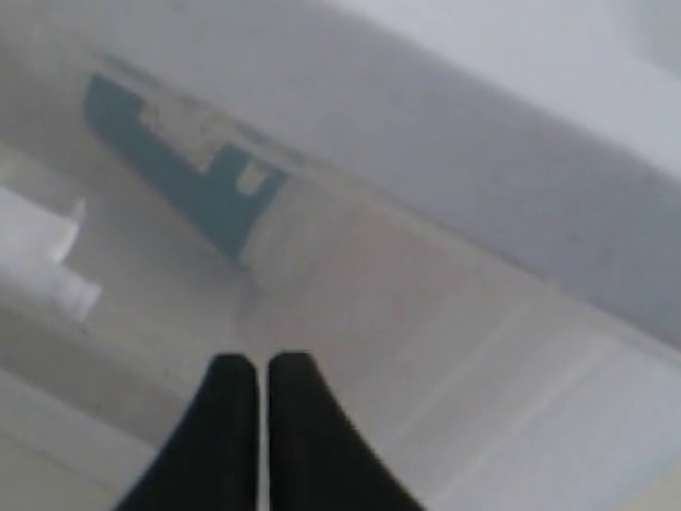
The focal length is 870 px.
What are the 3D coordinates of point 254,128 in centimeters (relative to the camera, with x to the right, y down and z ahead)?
(-0.9, -1.3, 9.0)

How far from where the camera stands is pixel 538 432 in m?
0.13

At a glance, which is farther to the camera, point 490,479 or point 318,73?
point 490,479

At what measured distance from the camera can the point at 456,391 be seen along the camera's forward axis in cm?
12.7

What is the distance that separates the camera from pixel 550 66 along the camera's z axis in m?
0.09

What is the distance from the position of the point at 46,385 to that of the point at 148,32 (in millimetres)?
79

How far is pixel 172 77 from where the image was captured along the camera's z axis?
87 mm

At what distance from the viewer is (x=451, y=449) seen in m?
0.14

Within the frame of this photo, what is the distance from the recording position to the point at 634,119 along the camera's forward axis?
86 millimetres

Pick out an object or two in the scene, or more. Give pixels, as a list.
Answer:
- bottle [188,164]

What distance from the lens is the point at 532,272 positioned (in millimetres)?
93

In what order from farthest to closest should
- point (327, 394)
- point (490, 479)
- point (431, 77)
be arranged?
1. point (490, 479)
2. point (327, 394)
3. point (431, 77)

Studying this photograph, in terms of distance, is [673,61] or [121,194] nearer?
[673,61]

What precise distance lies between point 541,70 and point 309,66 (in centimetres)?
2.3

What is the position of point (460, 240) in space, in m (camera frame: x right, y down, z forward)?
(0.012, -0.002, 0.093)

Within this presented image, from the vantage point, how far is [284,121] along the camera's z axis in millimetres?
88

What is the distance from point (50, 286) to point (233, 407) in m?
0.04
